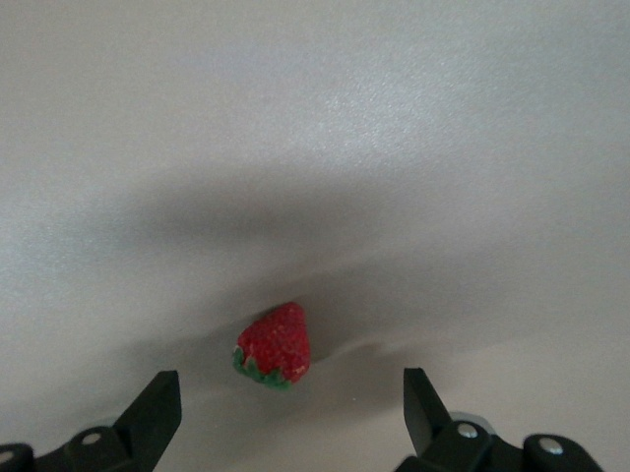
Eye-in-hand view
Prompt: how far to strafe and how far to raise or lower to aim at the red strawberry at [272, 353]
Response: Left 0.008m, up 0.014m.

